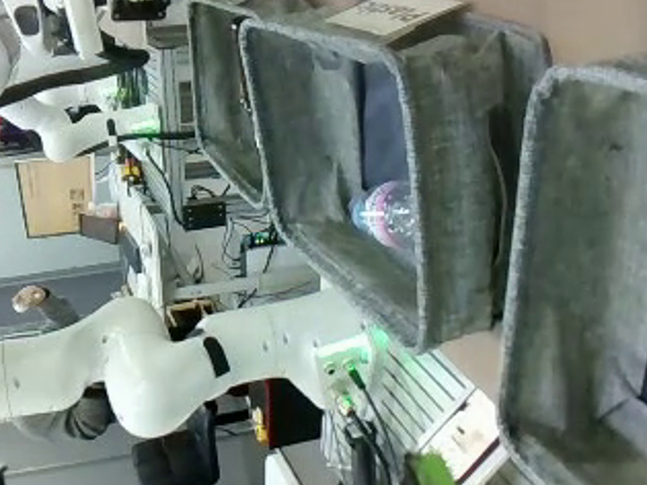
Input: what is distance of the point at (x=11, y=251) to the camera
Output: roughly 447.6 cm
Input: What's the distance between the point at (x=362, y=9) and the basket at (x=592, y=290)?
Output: roughly 29.8 cm
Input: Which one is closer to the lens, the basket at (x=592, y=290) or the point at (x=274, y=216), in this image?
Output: the basket at (x=592, y=290)
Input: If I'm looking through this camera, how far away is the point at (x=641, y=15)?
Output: roughly 37.5 cm
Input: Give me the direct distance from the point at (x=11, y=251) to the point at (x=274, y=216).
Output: roughly 421.9 cm
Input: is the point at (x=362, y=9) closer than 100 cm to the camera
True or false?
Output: true
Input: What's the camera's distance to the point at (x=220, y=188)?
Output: roughly 249.1 cm
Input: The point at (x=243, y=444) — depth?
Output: roughly 345.8 cm
